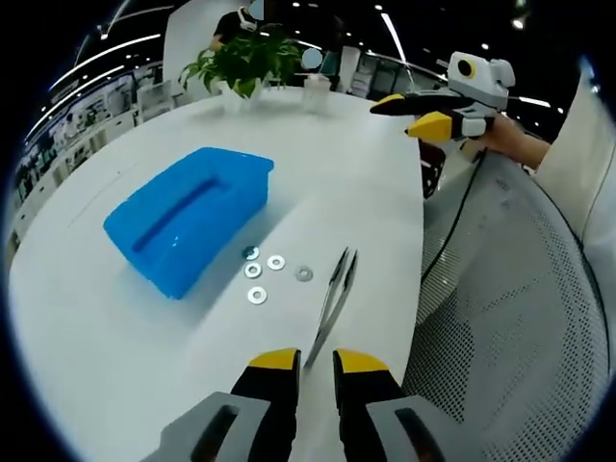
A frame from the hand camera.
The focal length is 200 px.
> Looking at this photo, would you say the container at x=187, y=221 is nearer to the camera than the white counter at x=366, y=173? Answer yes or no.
yes
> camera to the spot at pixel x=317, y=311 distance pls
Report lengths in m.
That's 0.16 metres.
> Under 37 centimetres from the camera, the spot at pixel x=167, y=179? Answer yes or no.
yes
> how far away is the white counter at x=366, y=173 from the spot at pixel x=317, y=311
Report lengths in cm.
Estimated: 26 centimetres.
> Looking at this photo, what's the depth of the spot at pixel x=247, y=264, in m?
I'd say 0.18 metres.
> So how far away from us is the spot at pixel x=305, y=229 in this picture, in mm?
Estimated at 215 millimetres.
